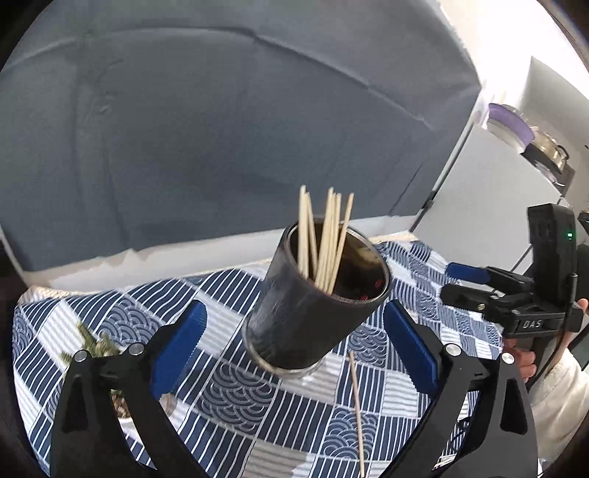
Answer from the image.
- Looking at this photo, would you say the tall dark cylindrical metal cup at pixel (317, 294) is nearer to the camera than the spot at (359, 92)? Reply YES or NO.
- YES.
